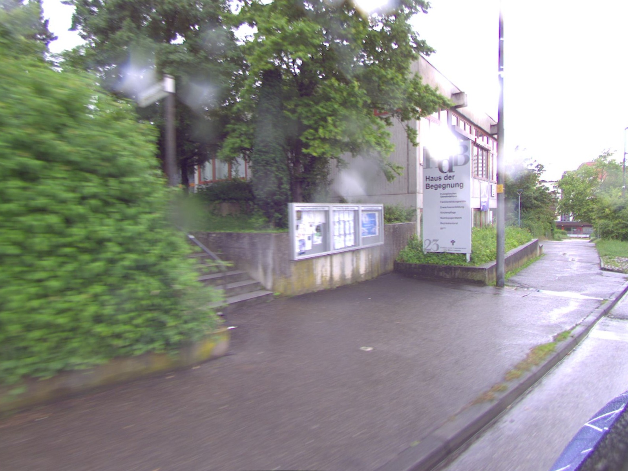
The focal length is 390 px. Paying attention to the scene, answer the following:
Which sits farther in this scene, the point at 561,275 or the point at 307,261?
the point at 561,275

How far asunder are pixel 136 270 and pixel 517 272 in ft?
40.9

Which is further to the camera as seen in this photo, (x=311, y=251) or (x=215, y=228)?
(x=215, y=228)

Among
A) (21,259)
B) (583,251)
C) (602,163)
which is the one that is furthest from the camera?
(602,163)

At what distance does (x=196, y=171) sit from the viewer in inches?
627

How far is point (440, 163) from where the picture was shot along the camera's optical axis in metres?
11.4

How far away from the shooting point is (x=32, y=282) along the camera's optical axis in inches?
111

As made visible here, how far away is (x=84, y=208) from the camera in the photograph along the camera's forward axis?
326 cm

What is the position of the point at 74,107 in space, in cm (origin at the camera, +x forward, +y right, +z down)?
(342, -221, -113)

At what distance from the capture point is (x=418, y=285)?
31.1 feet

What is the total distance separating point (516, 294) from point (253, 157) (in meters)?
6.27

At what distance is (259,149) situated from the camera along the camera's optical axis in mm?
7931

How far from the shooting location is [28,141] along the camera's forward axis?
2.96 meters

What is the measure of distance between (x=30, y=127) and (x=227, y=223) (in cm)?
581

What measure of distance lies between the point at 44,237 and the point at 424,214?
33.5 feet

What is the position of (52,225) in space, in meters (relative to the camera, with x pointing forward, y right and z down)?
(2.93, -2.07, -0.08)

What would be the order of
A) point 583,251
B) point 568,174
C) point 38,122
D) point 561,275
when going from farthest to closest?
point 568,174
point 583,251
point 561,275
point 38,122

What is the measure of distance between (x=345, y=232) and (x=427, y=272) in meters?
3.31

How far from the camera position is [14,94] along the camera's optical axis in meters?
2.95

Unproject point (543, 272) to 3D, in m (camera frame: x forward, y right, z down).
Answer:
(13.27, 7.41, 1.14)

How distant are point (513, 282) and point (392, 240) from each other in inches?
130

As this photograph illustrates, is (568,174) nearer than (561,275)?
No

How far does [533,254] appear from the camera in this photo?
17.9 metres
